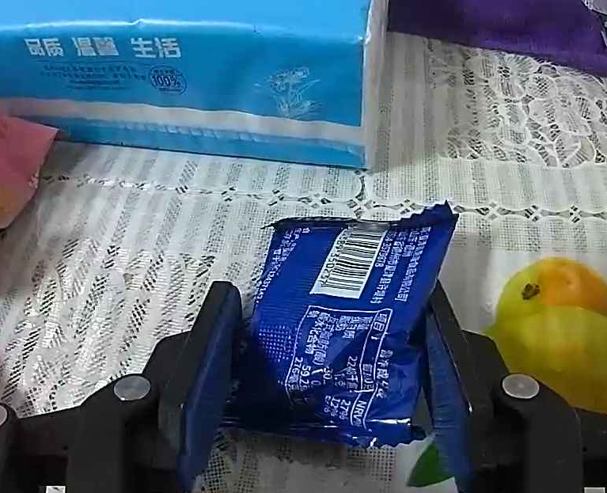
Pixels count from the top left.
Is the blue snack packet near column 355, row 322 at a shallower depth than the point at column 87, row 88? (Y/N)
Y.
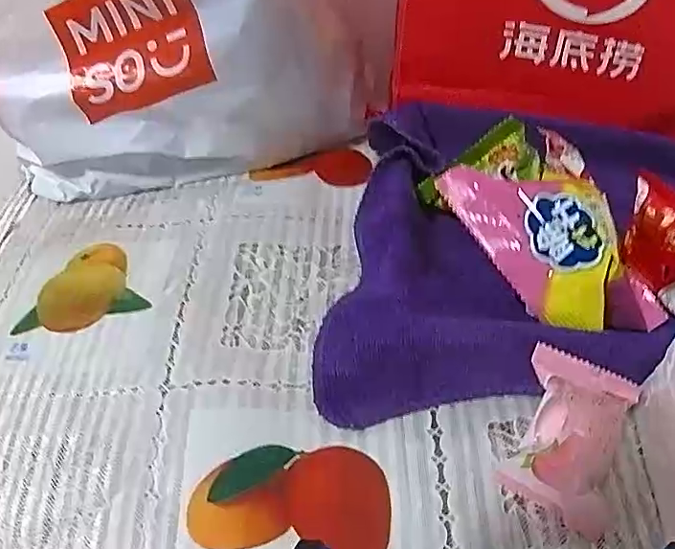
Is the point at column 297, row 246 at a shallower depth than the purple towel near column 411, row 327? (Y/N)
N.
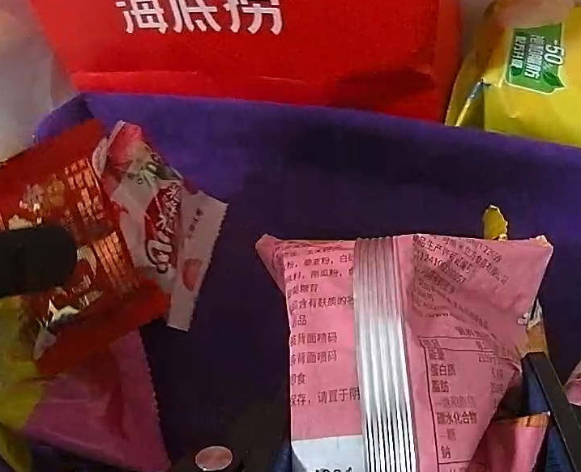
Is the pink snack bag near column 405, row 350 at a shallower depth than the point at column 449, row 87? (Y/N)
Y.
